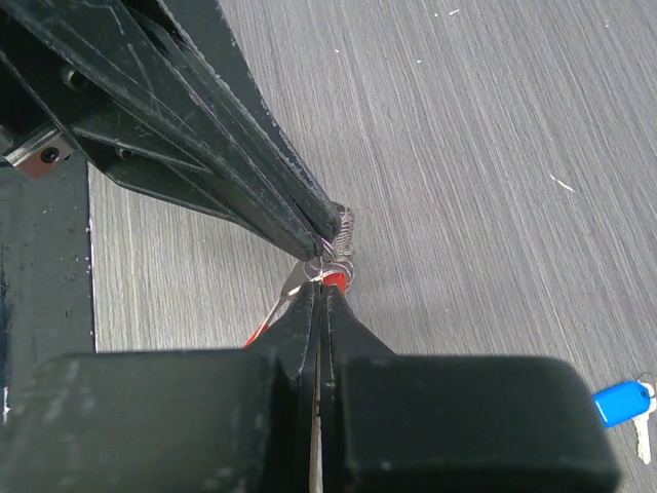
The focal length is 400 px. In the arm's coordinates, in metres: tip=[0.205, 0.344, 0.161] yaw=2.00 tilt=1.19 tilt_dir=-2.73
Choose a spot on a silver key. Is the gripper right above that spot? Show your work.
Silver key: pixel (642, 420)
Going straight down, the gripper lands at: (315, 334)
Gap right in the image ≈ 0.229 m
Gap up in the image ≈ -0.057 m
Image right, in the arm's axes = (cos(yaw), sin(yaw)) = (cos(2.00), sin(2.00)) = (-0.416, 0.909)
Image up, in the arm's axes = (-sin(yaw), cos(yaw)) = (-0.909, -0.416)
Move = gap right · image right + gap up · image up = 0.229 · (-0.416, 0.909) + (-0.057) · (-0.909, -0.416) = (-0.043, 0.232) m
Target = tip + move = (0.205, 0.344) + (-0.043, 0.232) = (0.162, 0.576) m
Distance to move = √((-0.043)² + 0.232²) = 0.236 m
Lined up (within 0.02 m)? 0.236 ≥ 0.02, so no
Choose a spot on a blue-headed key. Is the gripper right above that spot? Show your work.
Blue-headed key: pixel (626, 401)
Going straight down, the gripper lands at: (315, 334)
Gap right in the image ≈ 0.218 m
Gap up in the image ≈ -0.044 m
Image right, in the arm's axes = (cos(yaw), sin(yaw)) = (cos(2.00), sin(2.00)) = (-0.416, 0.909)
Image up, in the arm's axes = (-sin(yaw), cos(yaw)) = (-0.909, -0.416)
Move = gap right · image right + gap up · image up = 0.218 · (-0.416, 0.909) + (-0.044) · (-0.909, -0.416) = (-0.051, 0.216) m
Target = tip + move = (0.205, 0.344) + (-0.051, 0.216) = (0.154, 0.560) m
Distance to move = √((-0.051)² + 0.216²) = 0.222 m
Lined up (within 0.02 m)? 0.222 ≥ 0.02, so no
